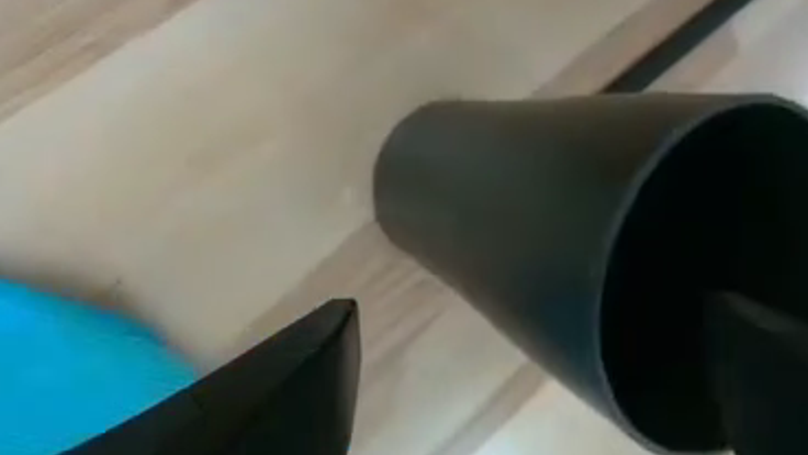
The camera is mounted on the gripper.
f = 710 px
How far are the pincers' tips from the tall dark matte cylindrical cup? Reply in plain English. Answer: Around 3.1cm to the tall dark matte cylindrical cup.
